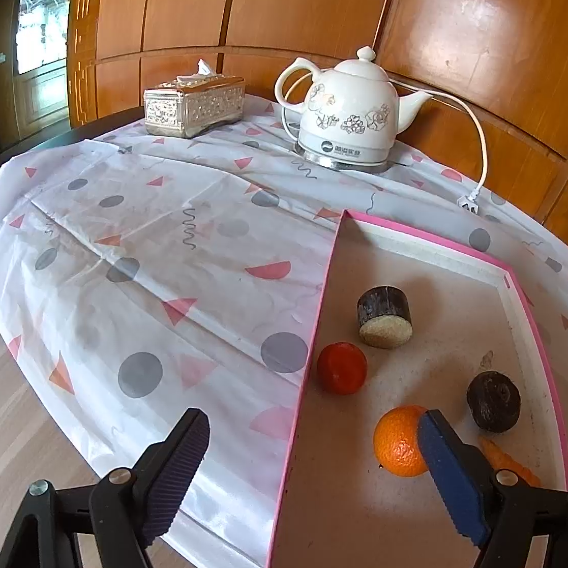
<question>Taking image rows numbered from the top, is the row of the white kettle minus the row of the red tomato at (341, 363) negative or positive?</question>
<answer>negative</answer>
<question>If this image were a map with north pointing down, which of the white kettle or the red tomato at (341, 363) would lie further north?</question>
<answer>the red tomato</answer>
